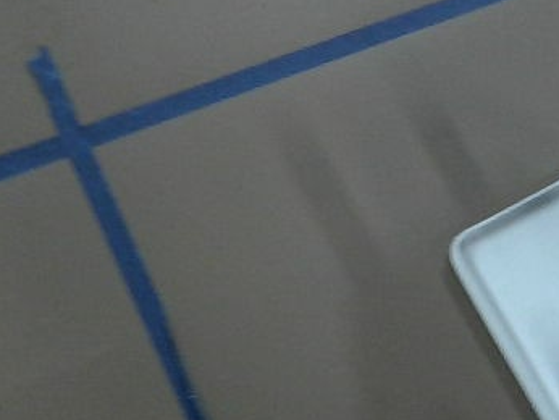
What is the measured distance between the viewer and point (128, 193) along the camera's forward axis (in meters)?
0.310

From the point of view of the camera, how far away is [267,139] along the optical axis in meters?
0.322

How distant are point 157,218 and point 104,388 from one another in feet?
0.228

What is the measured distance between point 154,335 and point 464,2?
0.206 metres

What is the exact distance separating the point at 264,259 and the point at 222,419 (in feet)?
0.215

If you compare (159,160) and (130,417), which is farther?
(159,160)

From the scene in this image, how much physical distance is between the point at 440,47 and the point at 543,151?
67 millimetres

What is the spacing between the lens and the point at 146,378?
29.3 centimetres

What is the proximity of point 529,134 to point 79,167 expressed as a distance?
196mm

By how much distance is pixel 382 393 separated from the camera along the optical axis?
0.302 m

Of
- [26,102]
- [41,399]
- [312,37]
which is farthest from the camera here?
[312,37]

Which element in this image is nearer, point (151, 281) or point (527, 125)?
point (151, 281)

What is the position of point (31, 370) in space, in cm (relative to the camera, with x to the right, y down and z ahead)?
(-9.4, 6.1, 29.0)

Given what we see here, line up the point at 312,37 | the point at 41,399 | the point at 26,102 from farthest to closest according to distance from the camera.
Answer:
the point at 312,37, the point at 26,102, the point at 41,399

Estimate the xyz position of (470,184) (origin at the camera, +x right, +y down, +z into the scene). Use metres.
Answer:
(0.085, -0.011, 0.328)

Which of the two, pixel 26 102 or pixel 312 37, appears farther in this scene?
pixel 312 37

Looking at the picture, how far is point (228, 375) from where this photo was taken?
0.297 metres

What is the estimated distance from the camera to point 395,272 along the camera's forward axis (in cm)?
31.5

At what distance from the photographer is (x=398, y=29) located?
1.121ft

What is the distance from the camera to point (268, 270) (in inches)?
12.15

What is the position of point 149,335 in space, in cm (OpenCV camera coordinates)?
(-5.1, 4.9, 29.7)

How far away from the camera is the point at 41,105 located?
314mm

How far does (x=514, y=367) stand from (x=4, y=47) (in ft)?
0.818
